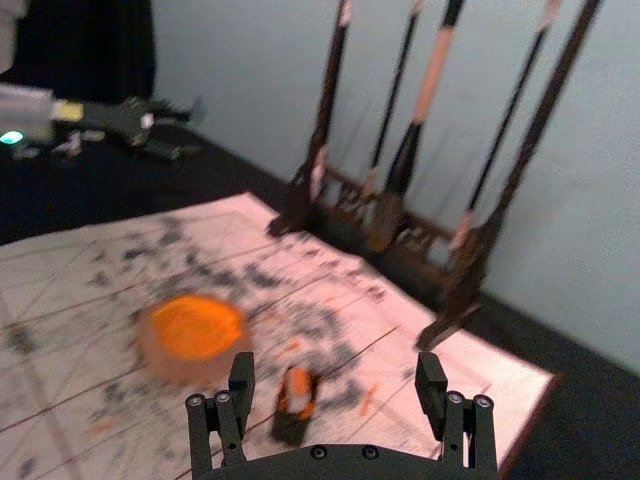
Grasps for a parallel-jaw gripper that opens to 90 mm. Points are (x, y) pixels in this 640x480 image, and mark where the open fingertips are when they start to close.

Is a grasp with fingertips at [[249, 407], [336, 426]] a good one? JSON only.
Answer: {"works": true}

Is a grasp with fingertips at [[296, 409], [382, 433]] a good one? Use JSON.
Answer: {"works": false, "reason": "finger_hits_object"}

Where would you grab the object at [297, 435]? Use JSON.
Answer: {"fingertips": [[264, 392], [329, 411]]}

